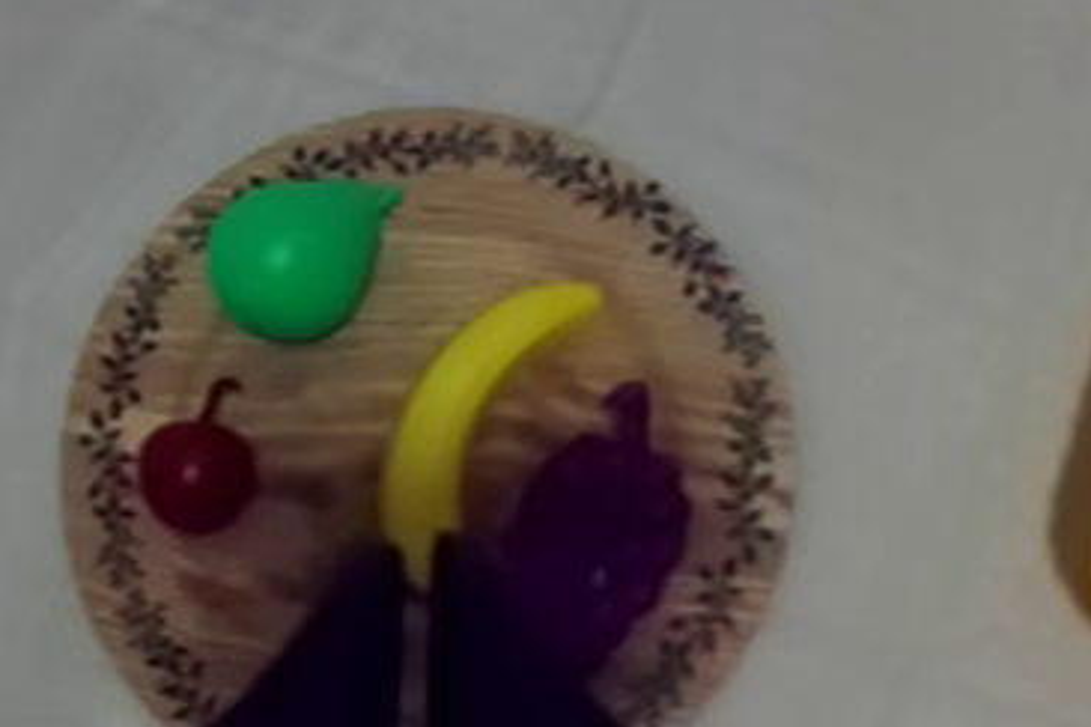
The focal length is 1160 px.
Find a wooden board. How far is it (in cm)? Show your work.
Position in the image: (526, 213)
Opposite edges: (67, 423), (788, 423)
Size in pixels = 788 - 67 = 721 px
Actual size ~ 30.5 cm
Depth = focal length * actual size / size in pixels = 1160 * 30.5 / 721 = 49.1 cm
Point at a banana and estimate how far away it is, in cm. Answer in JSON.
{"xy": [526, 320], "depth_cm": 45.9}
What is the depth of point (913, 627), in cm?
44.8
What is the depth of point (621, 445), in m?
0.43
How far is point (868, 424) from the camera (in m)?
0.47
